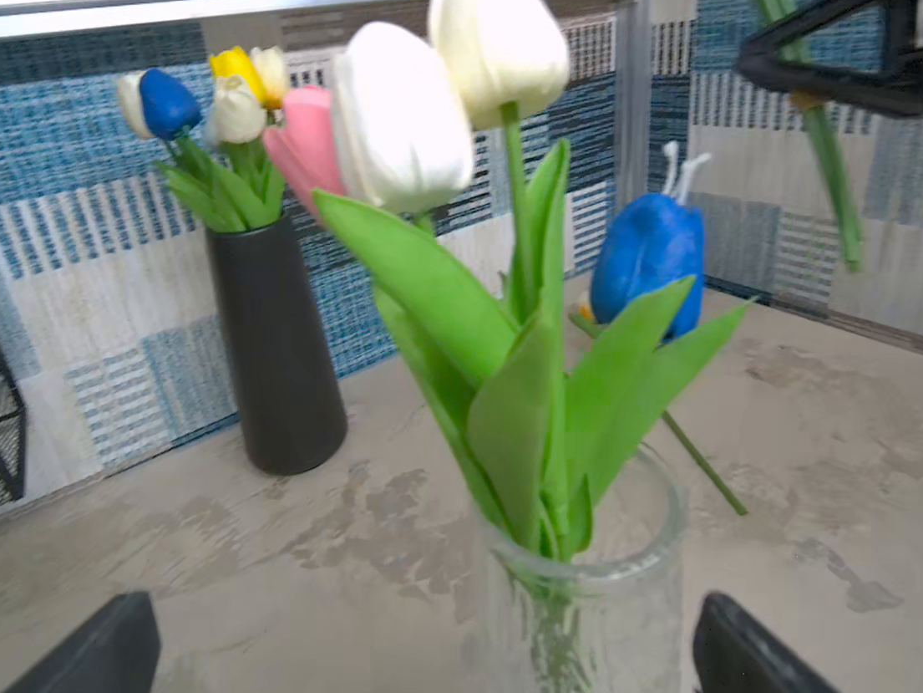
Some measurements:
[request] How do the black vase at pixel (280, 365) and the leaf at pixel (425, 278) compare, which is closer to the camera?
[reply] leaf
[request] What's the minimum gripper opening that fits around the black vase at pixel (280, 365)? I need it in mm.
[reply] 81
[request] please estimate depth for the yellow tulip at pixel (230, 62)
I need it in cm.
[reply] 40
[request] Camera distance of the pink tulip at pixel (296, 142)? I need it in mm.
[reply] 154
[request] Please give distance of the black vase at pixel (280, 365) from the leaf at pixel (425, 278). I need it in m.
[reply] 0.37
